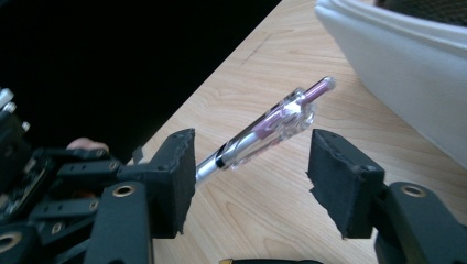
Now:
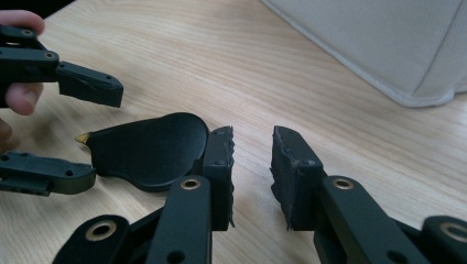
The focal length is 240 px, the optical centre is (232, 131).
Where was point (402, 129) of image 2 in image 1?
out of view
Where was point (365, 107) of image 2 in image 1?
out of view
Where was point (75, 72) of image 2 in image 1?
moved
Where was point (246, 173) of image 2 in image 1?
out of view
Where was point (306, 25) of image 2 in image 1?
[440, 143]
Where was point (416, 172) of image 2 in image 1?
out of view
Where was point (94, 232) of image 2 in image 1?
on the gripper
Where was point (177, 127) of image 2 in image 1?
out of view
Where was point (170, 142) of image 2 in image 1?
out of view
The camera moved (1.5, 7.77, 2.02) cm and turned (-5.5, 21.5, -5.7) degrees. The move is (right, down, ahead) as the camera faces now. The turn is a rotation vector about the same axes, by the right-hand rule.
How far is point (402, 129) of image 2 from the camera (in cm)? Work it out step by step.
In image 1: out of view, so can't triangulate
Depth by eye ≈ 11.9 cm
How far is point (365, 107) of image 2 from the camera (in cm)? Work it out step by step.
In image 1: out of view, so can't triangulate
Depth by eye ≈ 13.2 cm
